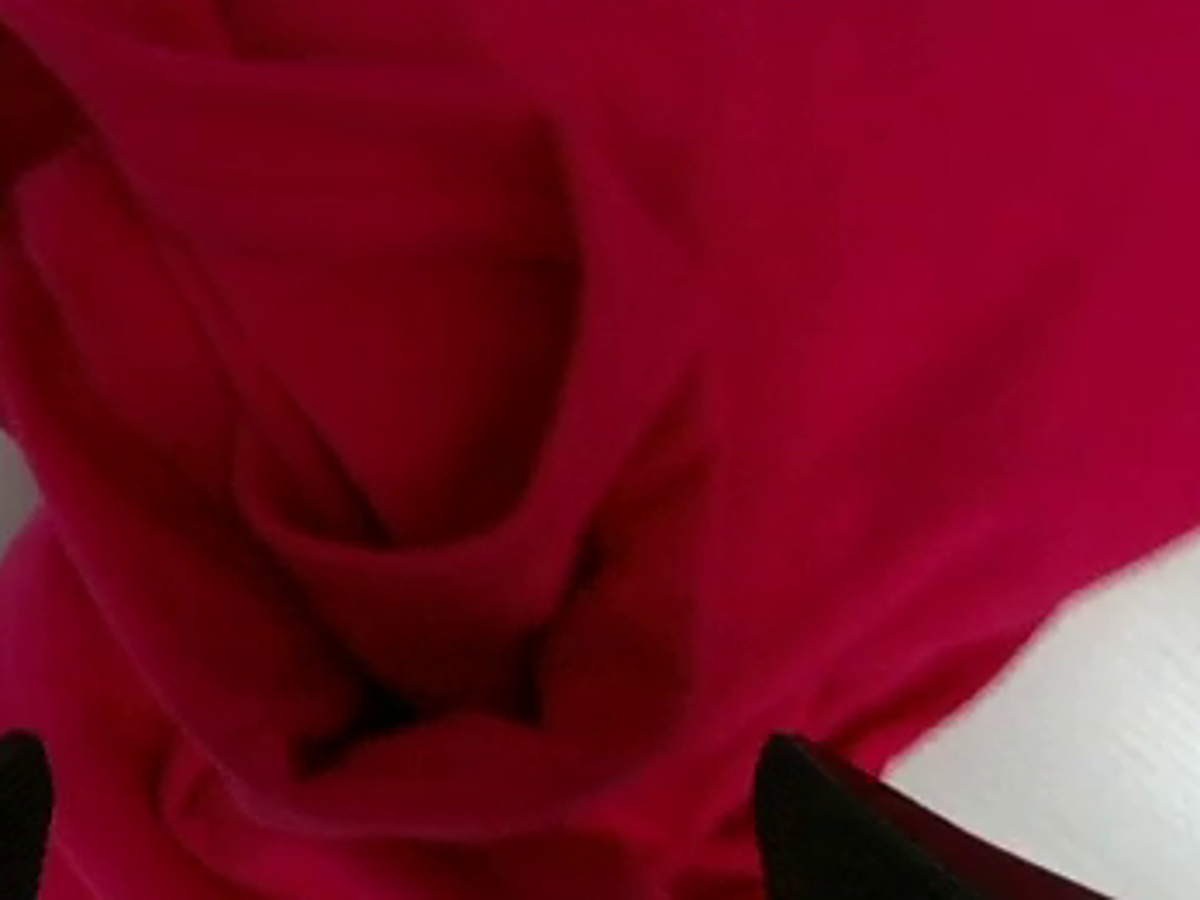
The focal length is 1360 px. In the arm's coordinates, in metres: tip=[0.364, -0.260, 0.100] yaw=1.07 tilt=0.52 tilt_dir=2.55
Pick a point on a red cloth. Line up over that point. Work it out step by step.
Red cloth: pixel (581, 263)
Spot straight below the gripper: (393, 718)
Offset right in the image ≈ 0.020 m
Offset up in the image ≈ 0.052 m
Image right, in the arm's axes = (cos(yaw), sin(yaw)) = (cos(1.07), sin(1.07)) = (0.480, 0.877)
Image up, in the arm's axes = (-sin(yaw), cos(yaw)) = (-0.877, 0.480)
Move = offset right * image right + offset up * image up = 0.020 * (0.480, 0.877) + 0.052 * (-0.877, 0.480) = (-0.036, 0.042) m
New position = tip + move = (0.364, -0.260) + (-0.036, 0.042) = (0.328, -0.218) m
Distance to move = sqrt((-0.036)^2 + 0.042^2) = 0.055 m
Lined up already (within 0.02 m)? 0.055 >= 0.02, so no
